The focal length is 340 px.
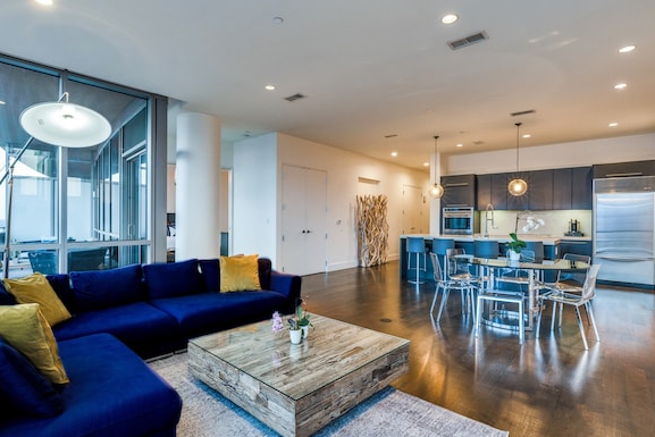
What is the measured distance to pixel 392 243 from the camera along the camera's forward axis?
10.1 metres

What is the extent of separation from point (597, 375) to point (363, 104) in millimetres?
4163

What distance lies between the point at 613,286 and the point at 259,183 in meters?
7.13

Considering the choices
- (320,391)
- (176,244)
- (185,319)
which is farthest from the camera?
(176,244)

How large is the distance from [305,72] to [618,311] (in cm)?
528

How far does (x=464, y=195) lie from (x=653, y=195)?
3301 mm

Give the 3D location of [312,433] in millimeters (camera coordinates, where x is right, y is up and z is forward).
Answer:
(-85, -1197, 1875)

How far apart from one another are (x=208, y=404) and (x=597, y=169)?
7.89 m

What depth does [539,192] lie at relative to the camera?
7708 millimetres

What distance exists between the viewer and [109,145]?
4.70 meters

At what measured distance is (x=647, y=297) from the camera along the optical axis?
566 centimetres

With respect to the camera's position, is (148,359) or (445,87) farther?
(445,87)

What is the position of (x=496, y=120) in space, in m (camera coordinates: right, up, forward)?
(2.91, 1.68, 6.03)

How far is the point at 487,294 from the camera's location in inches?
156

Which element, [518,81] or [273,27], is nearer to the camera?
[273,27]

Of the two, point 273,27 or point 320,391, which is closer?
point 320,391

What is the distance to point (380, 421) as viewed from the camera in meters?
2.12

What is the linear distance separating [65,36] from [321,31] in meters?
2.48

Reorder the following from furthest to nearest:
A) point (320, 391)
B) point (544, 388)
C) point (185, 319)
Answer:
point (185, 319) > point (544, 388) > point (320, 391)

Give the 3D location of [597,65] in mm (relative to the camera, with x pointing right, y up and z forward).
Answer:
(2956, 1679, 3873)

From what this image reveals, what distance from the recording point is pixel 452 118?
589 cm

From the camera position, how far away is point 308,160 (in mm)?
7556

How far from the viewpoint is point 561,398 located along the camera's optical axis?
2.45m
